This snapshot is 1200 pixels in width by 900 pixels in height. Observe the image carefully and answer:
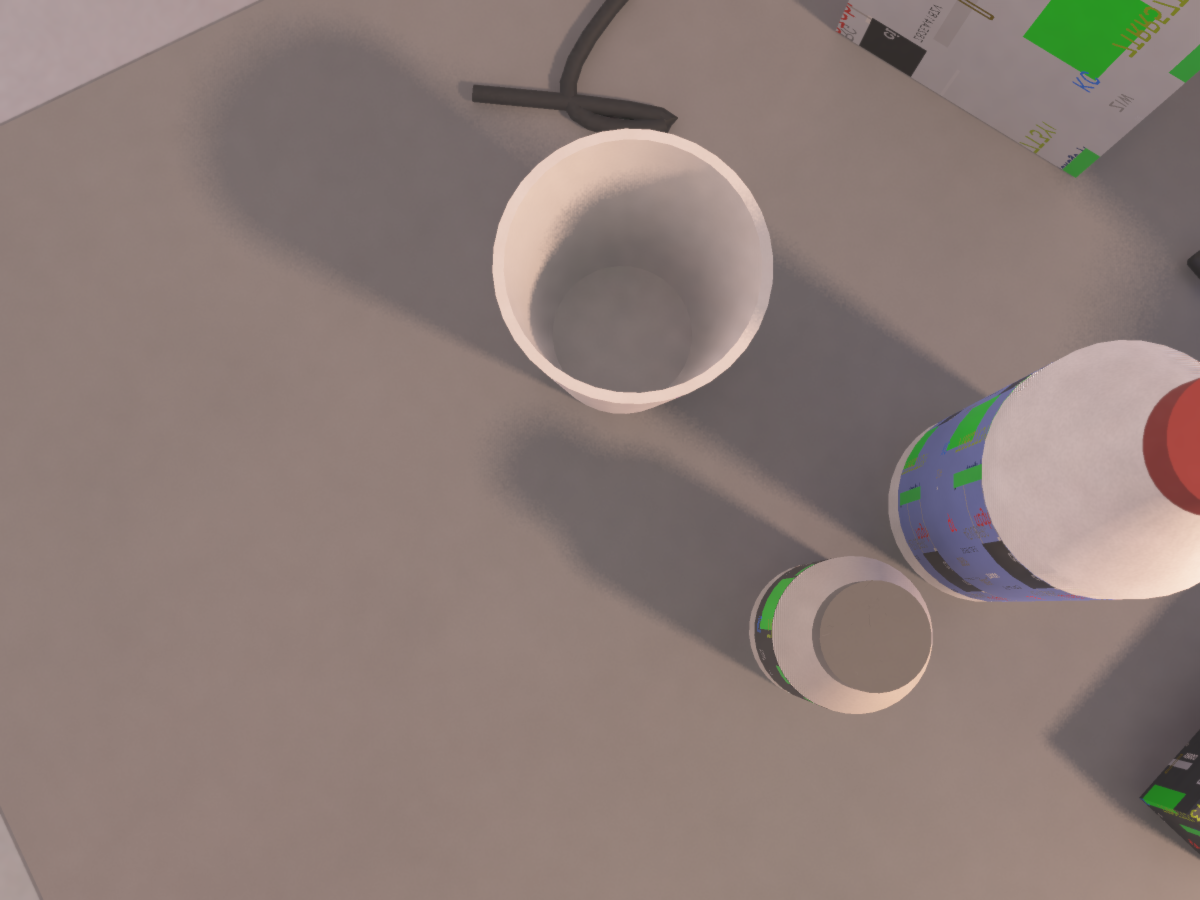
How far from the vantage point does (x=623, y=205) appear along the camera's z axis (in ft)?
1.44

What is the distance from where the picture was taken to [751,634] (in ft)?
1.56

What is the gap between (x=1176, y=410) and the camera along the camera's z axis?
29.9 cm

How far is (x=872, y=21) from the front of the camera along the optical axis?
483 mm

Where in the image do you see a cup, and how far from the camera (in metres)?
(632, 268), 0.491 metres

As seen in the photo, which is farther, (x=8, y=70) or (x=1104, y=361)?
(x=8, y=70)

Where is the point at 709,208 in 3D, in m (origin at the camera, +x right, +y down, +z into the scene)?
(0.032, -0.070, 0.417)

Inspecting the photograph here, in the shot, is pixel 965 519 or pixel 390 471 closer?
pixel 965 519

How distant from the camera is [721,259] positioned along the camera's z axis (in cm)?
43.2

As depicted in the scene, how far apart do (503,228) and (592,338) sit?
0.10 metres

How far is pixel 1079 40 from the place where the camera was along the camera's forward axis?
0.42 m

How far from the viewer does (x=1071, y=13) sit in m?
0.41

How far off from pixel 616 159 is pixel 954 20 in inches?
5.00

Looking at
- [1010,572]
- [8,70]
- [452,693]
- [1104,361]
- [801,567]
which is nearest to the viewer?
[1104,361]

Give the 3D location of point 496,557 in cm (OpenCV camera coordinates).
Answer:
(-3.5, 3.6, 48.4)

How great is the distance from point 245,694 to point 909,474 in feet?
0.75

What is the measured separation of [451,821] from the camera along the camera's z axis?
1.556 ft

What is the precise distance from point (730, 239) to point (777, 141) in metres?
0.10
